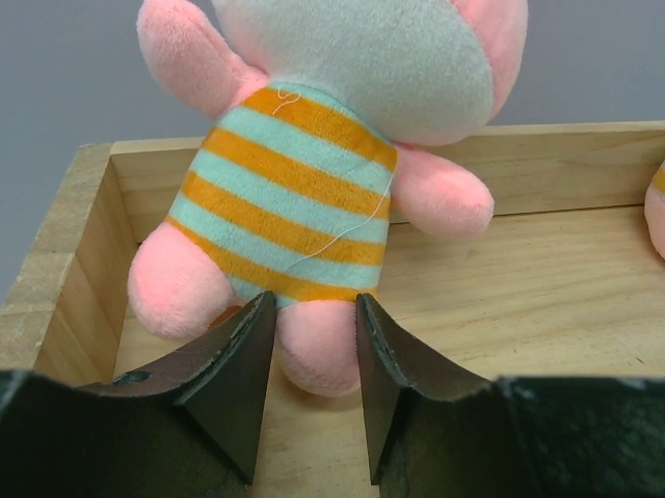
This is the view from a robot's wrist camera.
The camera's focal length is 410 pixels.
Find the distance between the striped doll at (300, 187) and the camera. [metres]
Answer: About 0.133 metres from the camera.
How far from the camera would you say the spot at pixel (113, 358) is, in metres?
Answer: 0.159 metres or so.
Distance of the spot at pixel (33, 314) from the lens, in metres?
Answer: Looks like 0.116 metres.
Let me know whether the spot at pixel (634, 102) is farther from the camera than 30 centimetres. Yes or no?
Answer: yes
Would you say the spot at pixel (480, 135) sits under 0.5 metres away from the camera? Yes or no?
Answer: yes
